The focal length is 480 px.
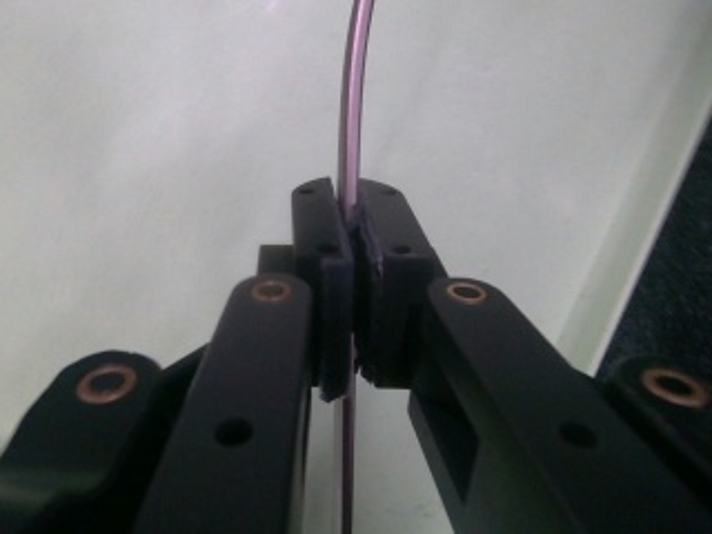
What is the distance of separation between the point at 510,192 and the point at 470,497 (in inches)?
5.37

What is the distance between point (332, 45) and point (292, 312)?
13.5 cm

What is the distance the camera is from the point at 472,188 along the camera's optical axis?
18.1 centimetres

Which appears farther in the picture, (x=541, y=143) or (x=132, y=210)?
(x=541, y=143)

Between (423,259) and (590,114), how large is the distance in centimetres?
15.1

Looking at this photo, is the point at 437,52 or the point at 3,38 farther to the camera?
the point at 437,52

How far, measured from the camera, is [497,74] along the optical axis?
191 millimetres

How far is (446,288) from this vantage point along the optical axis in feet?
0.275

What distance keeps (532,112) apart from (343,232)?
134 millimetres

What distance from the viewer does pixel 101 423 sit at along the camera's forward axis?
54 mm

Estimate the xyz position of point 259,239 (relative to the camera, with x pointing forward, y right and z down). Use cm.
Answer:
(15.7, -3.2, -0.9)

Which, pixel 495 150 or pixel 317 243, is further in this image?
pixel 495 150

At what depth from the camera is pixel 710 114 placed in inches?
8.04

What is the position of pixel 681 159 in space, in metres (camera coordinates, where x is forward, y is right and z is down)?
(0.195, 0.123, -0.041)

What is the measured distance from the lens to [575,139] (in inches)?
7.69

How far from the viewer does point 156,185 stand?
0.151m

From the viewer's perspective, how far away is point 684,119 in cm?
20.5
